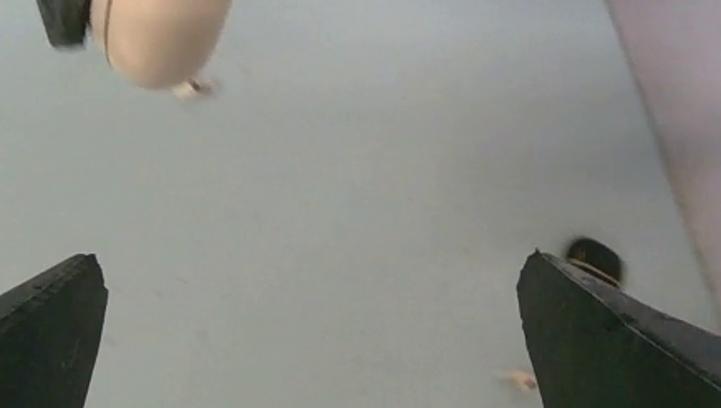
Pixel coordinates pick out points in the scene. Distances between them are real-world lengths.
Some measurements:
Quick check: how far is the spot at pixel (x=363, y=126) from the spot at pixel (x=390, y=330)? Round it. Reply in plain English.
About 6 inches.
Tell me the distance from the camera to the spot at pixel (x=479, y=269). Round it. Reply in plain English.
Somewhere near 22 inches.
farther from camera: the spot at pixel (x=130, y=228) or the spot at pixel (x=363, y=126)? Reply in plain English.
Probably the spot at pixel (x=363, y=126).
How much farther off is the spot at pixel (x=390, y=330) than the spot at pixel (x=57, y=229)? Round it. Reply in plain English.
By about 3 inches.
Distance from camera: which is greater, the spot at pixel (x=476, y=123) or the spot at pixel (x=314, y=241)? Reply in plain English.
That's the spot at pixel (x=476, y=123).
Distance between the spot at pixel (x=479, y=269) and the spot at pixel (x=57, y=229) please
Round it. Reply in plain English.
It's about 12 inches.
